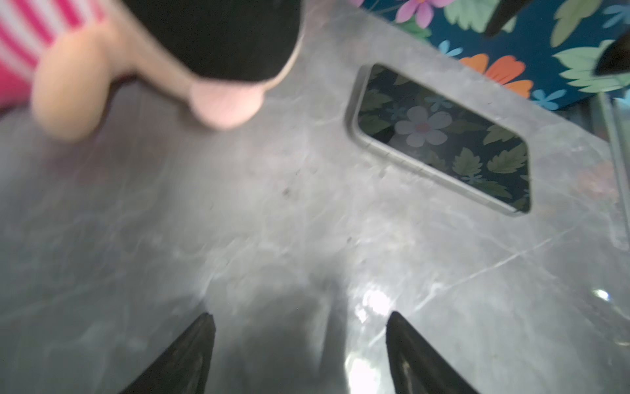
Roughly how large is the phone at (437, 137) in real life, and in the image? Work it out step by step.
Real span ≈ 14.6 cm
Opposite edges: (358, 98), (529, 184)
Span in the image = √((529 − 358)² + (184 − 98)²) = 191 px
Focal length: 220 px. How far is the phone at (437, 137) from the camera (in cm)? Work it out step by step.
Distance = focal length × real span / span in the image = 220 × 14.6 / 191 = 16.8 cm
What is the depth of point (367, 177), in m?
0.150
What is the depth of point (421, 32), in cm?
26.5
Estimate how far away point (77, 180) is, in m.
0.113
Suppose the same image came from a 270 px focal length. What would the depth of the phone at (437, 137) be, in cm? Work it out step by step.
Distance = focal length × real span / span in the image = 270 × 14.6 / 191 = 20.6 cm
